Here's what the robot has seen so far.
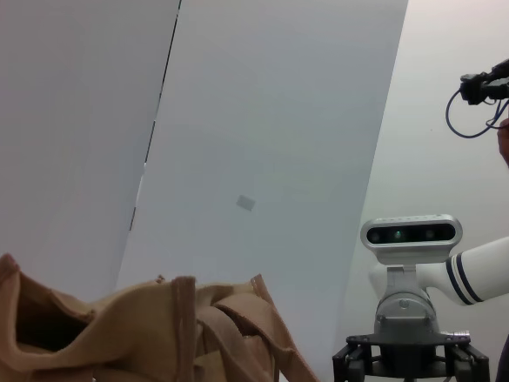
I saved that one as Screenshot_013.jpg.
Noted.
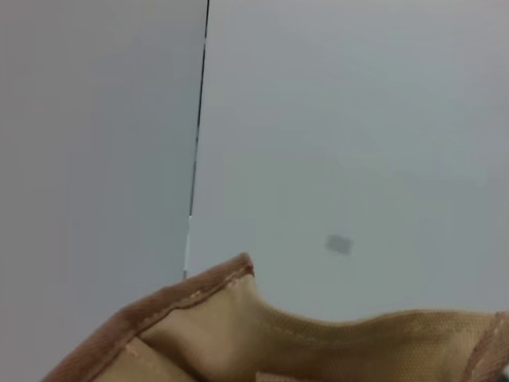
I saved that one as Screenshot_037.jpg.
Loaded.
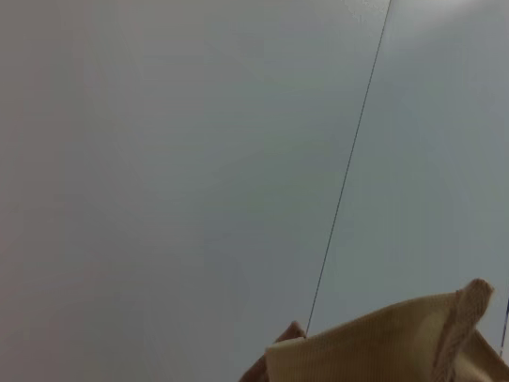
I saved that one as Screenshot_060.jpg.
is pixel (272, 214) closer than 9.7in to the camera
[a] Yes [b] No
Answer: b
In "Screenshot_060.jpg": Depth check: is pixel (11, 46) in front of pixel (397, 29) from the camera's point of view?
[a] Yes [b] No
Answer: a
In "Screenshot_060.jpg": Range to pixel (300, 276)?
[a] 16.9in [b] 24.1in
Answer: b
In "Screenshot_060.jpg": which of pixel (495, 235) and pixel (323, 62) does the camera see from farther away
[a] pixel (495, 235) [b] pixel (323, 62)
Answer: a
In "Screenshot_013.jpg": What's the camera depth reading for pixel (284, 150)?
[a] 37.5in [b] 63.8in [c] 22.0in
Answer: a
